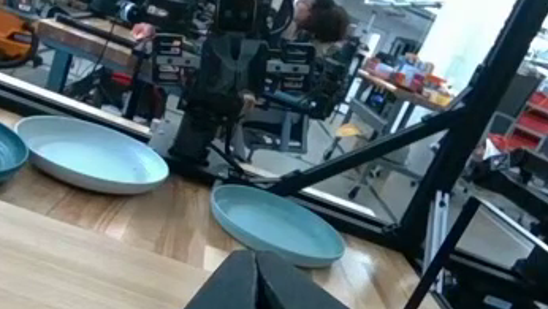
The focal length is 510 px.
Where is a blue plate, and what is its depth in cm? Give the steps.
Pixel: (270, 222)
Endpoints: (210, 200), (343, 253)
Apparent size = √((343 − 210)² + (253 − 200)²) = 143 px
True size ≈ 18.4 cm
Distance = focal length × true size ÷ apparent size = 510 × 18.4 ÷ 143 = 65.6 cm
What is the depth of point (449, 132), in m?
0.763
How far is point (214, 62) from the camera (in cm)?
61.3
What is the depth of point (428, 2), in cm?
442.9
